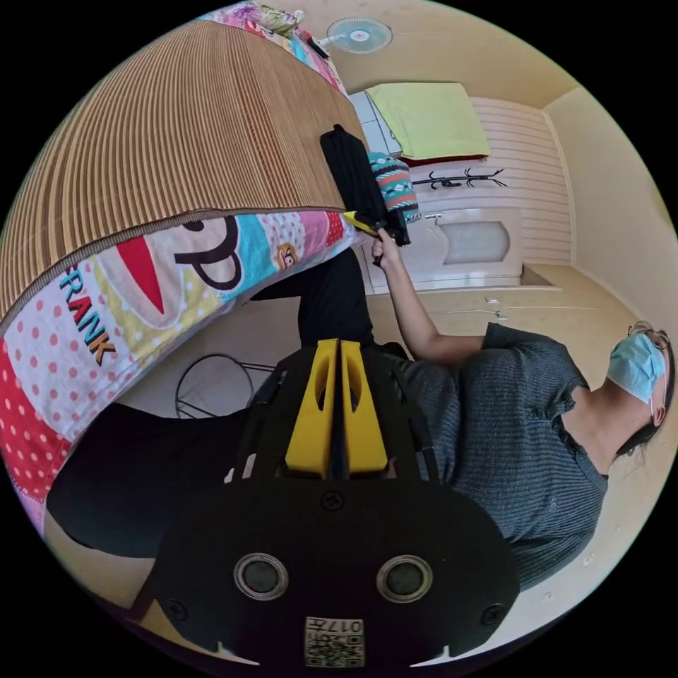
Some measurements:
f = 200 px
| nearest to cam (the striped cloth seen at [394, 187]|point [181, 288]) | Point [181, 288]. |
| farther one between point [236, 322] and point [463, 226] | Point [463, 226]. |
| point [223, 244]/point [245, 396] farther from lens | Point [245, 396]. |
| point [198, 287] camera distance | 171 mm. |
